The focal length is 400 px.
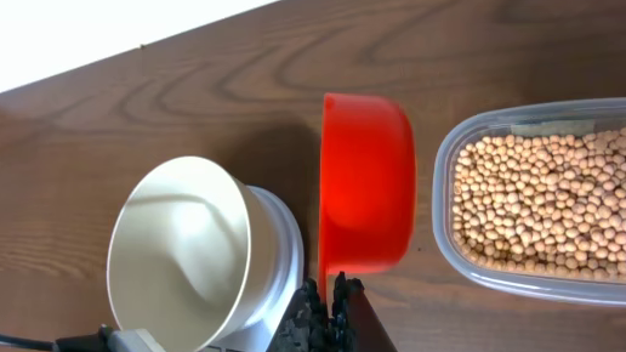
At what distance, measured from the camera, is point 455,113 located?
0.347 meters

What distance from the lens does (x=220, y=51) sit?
516mm

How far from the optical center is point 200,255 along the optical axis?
1.312 ft

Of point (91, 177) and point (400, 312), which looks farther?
point (91, 177)

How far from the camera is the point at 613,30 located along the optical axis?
0.994 ft

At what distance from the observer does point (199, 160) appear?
0.337 metres

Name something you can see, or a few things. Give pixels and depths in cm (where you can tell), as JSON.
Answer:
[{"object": "scoop", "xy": [365, 179]}, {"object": "bowl", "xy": [182, 257], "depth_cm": 40.5}, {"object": "beans", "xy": [575, 203], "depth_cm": 24.4}]

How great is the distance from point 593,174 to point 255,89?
349mm

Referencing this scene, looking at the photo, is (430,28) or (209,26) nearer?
(430,28)

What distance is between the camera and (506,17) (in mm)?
346

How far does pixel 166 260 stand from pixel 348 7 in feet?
1.084

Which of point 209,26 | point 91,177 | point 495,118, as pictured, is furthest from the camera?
point 91,177

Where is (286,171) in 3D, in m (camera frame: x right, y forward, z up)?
(-0.028, 0.419, 0.004)

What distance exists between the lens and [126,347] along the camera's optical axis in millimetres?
258

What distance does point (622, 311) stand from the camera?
26.0 cm

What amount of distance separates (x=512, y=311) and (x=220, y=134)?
0.358 m

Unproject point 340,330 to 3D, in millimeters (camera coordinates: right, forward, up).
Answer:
(5, 75, -29)

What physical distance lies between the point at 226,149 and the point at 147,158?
0.140 m
